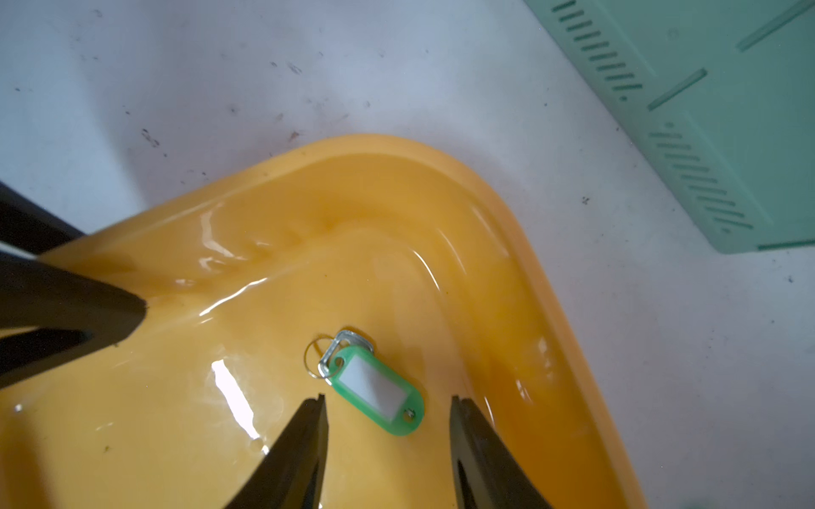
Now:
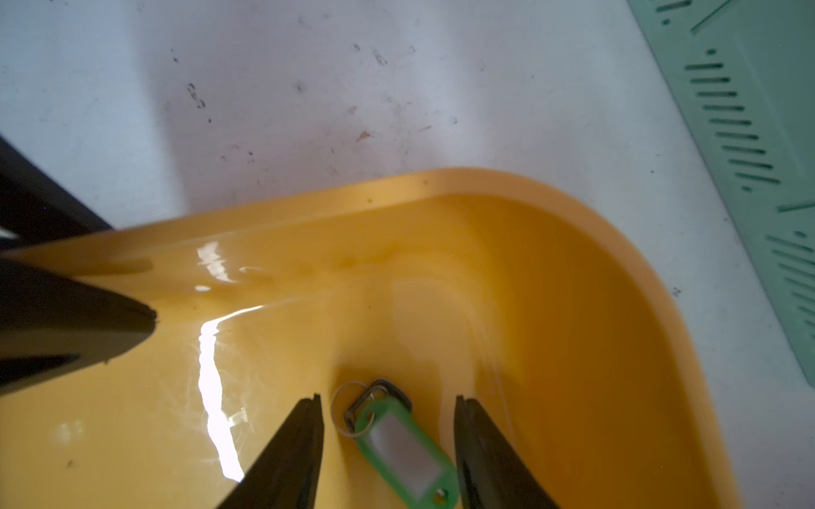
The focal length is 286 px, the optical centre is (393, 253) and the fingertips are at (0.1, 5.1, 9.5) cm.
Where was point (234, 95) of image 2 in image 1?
[181, 129]
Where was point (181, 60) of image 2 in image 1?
[133, 112]
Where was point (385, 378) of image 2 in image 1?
[351, 331]
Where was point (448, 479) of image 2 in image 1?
[413, 400]
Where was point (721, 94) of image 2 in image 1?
[582, 25]
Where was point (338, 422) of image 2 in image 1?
[315, 372]
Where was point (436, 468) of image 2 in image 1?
[401, 393]
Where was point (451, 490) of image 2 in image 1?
[417, 410]
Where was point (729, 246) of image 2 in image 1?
[626, 150]
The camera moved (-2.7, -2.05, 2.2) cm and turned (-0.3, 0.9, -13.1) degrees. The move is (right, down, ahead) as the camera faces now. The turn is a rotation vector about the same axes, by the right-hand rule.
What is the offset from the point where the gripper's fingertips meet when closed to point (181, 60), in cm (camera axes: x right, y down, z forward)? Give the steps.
Same point in image 1: (133, 112)
Lens distortion: small, but non-square pixels can throw off triangulation
Depth by eye ≈ 12.5 cm
Right of the camera ≈ -9.3 cm
Down from the camera ≈ -7.9 cm
Offset = (right, down, depth) - fingertips = (-9.3, -7.9, 12.5) - (0.1, 5.1, 9.5) = (-9.4, -13.0, 3.0) cm
Would the fingertips close on that exact spot? no
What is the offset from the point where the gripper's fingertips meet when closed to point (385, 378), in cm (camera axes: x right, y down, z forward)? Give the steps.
Same point in image 1: (351, 331)
Lens distortion: small
With the camera's turn undone = (351, 331) rotated by (0.3, -0.9, 13.1) degrees = (330, 318)
Disparity in y = 318 - 378 = -60 px
Pixels from centre = 318 - 253 = 65 px
Depth = (focal length × move down - pixels from centre × move ahead) / disparity = (286 × (-2.05) - 65 × 2.2) / (-60) = (-586.3 - 143) / (-60) = -729.3 / (-60) = 12.2 cm
Right of the camera ≈ -0.3 cm
Down from the camera ≈ 5.0 cm
Offset = (right, down, depth) - fingertips = (-0.3, 5.0, 12.2) - (0.1, 5.1, 9.5) = (-0.4, -0.1, 2.7) cm
Would the fingertips close on that exact spot? no
